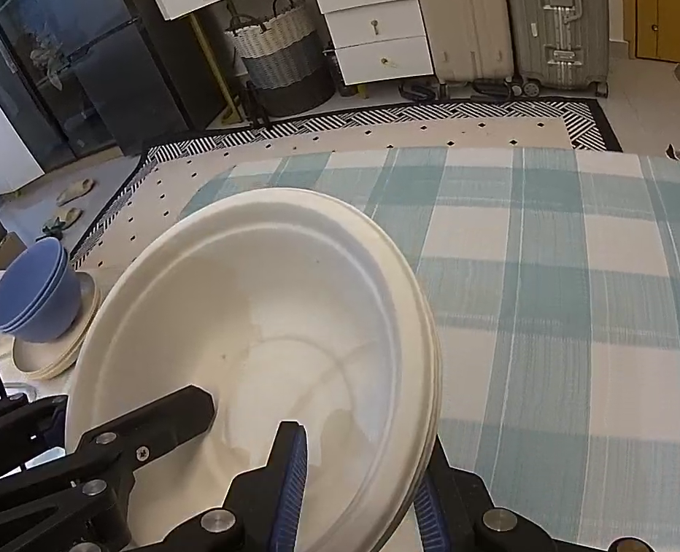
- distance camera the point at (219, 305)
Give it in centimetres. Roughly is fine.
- Around 17 cm
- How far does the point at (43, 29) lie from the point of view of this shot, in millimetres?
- Around 1610 mm
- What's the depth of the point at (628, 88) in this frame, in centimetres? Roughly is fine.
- Around 136 cm
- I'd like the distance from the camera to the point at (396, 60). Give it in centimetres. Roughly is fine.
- Around 150 cm
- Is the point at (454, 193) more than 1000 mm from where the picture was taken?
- Nope
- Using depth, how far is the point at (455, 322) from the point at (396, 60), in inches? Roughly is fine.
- Around 56 in
